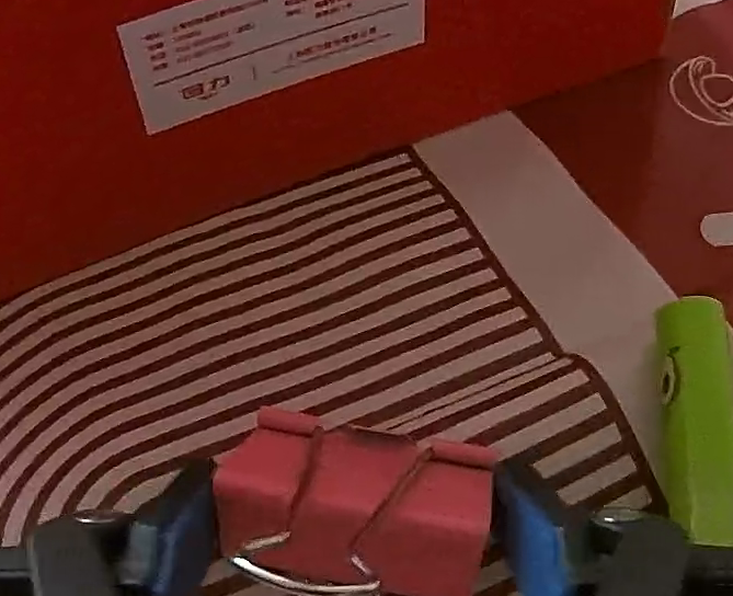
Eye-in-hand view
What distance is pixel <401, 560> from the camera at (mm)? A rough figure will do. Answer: 140
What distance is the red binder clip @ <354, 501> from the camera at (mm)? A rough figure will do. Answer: 140
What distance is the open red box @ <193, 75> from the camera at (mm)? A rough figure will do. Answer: 189
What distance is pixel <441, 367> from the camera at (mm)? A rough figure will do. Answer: 191
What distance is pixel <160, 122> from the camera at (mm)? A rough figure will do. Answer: 195
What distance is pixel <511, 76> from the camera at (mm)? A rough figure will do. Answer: 239
